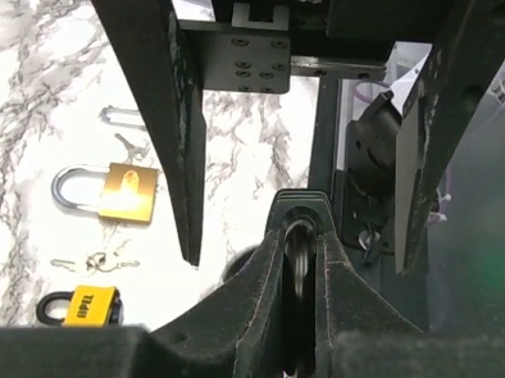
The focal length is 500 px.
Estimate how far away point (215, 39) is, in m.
0.189
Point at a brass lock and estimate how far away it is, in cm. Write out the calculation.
Pixel: (123, 194)
Opposite edges: (51, 181), (154, 196)
Apparent size = √((154 - 51)² + (196 - 181)²) = 104 px
True size ≈ 10.3 cm
Distance = focal length × true size / apparent size = 500 × 10.3 / 104 = 49.5 cm
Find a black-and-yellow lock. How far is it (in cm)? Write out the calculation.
Pixel: (85, 306)
Opposite edges: (37, 306), (121, 306)
Apparent size = 121 - 37 = 84 px
True size ≈ 6.9 cm
Distance = focal length × true size / apparent size = 500 × 6.9 / 84 = 41.1 cm
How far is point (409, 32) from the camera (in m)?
0.178
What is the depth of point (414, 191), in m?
0.191
